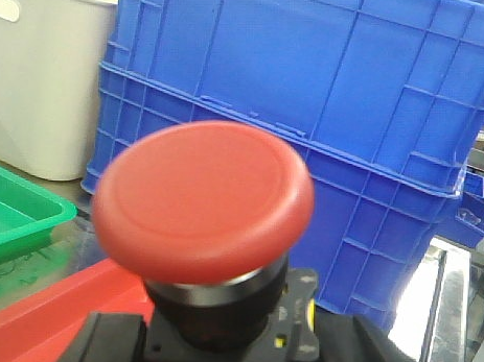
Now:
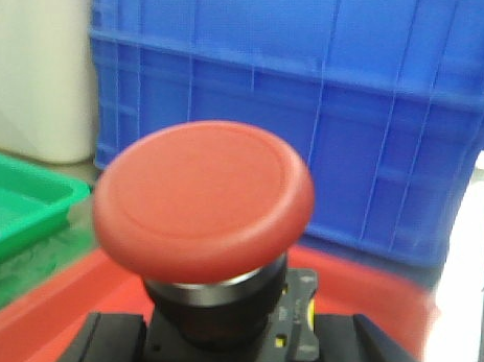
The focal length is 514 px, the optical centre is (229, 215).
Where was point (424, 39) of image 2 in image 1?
[402, 128]
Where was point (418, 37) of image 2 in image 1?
[397, 126]
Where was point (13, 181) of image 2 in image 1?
[2, 190]
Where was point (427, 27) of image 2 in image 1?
[405, 119]
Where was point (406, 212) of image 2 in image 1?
[365, 276]
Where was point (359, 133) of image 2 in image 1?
[334, 199]
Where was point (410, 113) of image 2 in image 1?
[381, 189]
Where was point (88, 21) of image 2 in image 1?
[101, 54]
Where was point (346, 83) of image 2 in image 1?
[329, 154]
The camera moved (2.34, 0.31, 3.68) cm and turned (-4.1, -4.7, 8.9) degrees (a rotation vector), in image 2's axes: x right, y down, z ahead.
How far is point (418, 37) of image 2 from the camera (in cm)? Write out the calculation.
Same point in image 1: (397, 126)
Lens distortion: small
Corrected for the turn = (397, 126) rotated by (4.1, 4.7, -8.9) degrees = (429, 55)
Parallax in y = 55 − 37 = 18 px
Pixels from centre = 55 − 215 = -160 px
Depth = (focal length × move down − pixels from centre × move ahead) / parallax = (514 × 0.31 − (-160) × 3.68) / 18 = (159.34 − (-588.8)) / 18 = 748.14 / 18 = 41.6 cm
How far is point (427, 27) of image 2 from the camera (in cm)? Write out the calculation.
Same point in image 1: (405, 119)
Lens distortion: small
Corrected for the turn = (405, 119) rotated by (4.1, 4.7, -8.9) degrees = (436, 46)
Parallax in y = 46 − 27 = 19 px
Pixels from centre = 46 − 215 = -169 px
Depth = (focal length × move down − pixels from centre × move ahead) / parallax = (514 × 0.31 − (-169) × 3.68) / 19 = (159.34 − (-621.92)) / 19 = 781.26 / 19 = 41.1 cm
